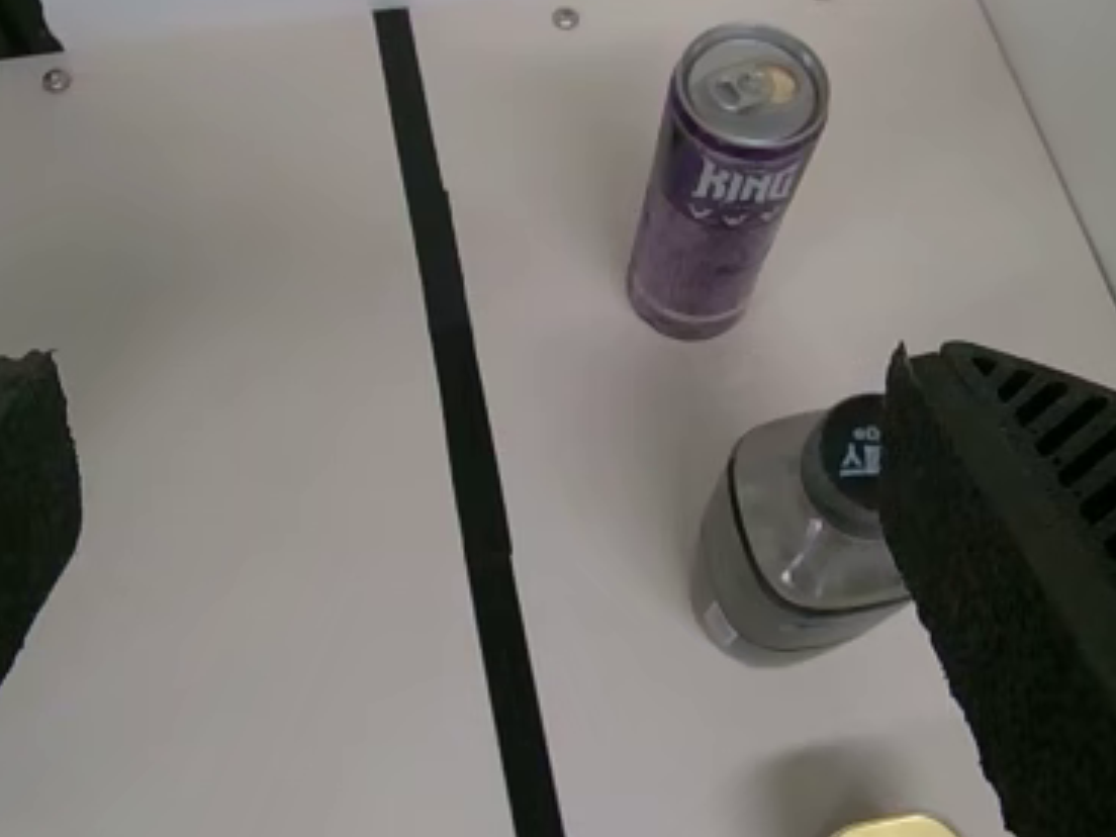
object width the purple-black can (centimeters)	5.0
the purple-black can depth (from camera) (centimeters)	41.3
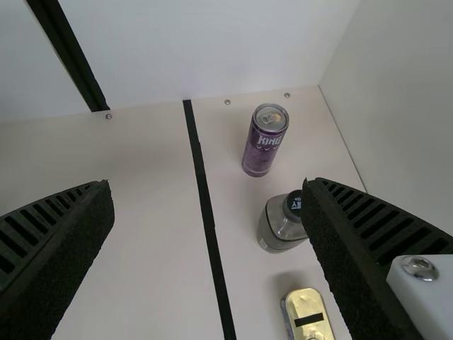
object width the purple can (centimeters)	5.0
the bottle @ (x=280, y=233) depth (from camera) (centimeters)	36.6
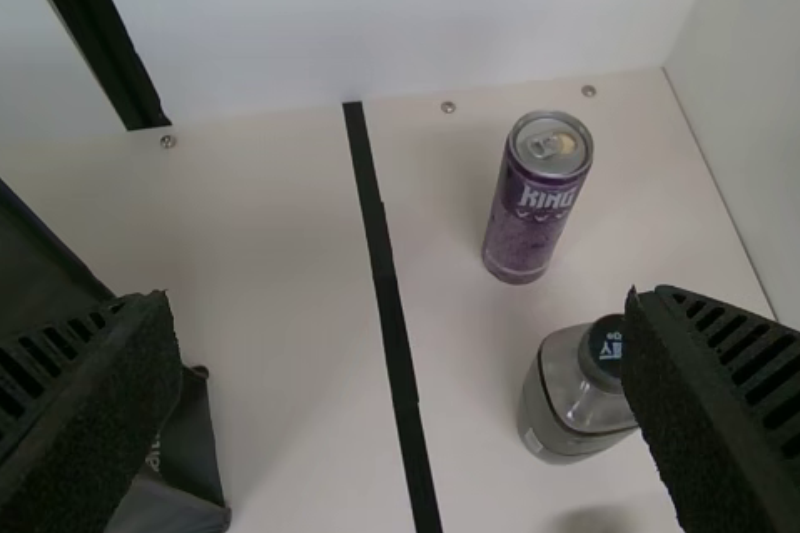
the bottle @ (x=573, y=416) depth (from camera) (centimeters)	36.5
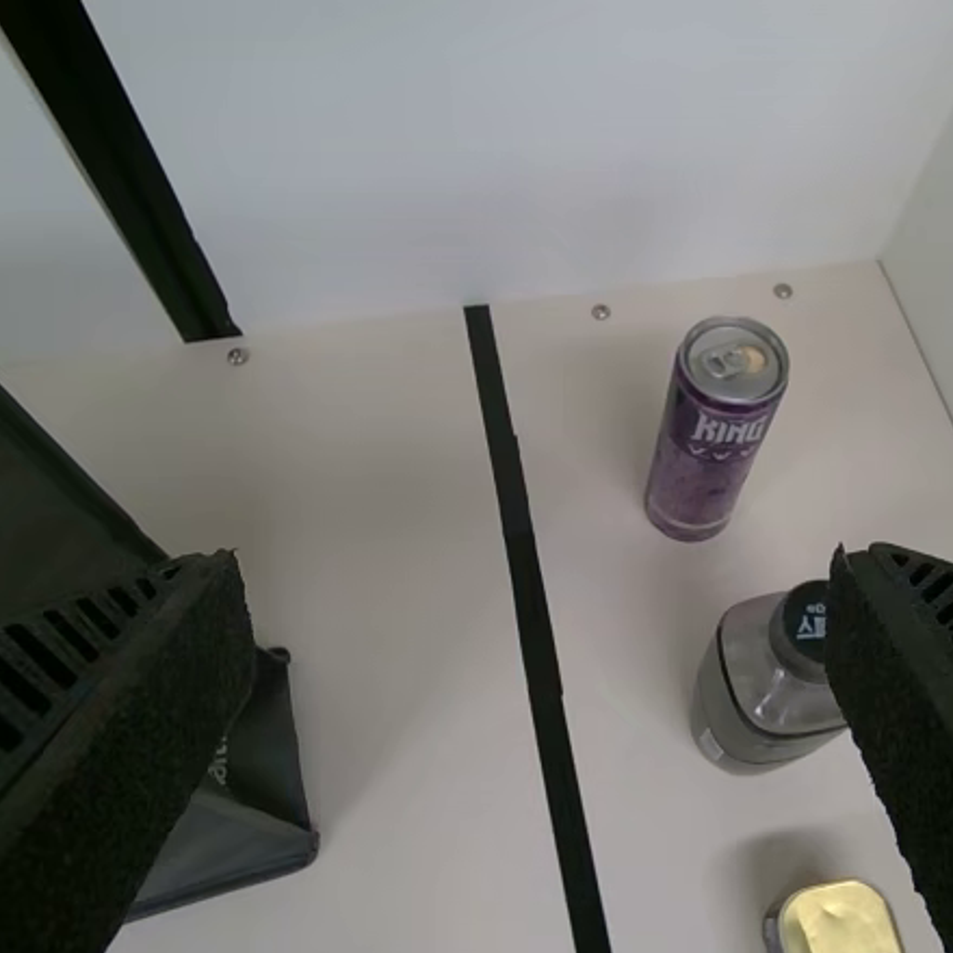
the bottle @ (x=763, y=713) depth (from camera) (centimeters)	36.6
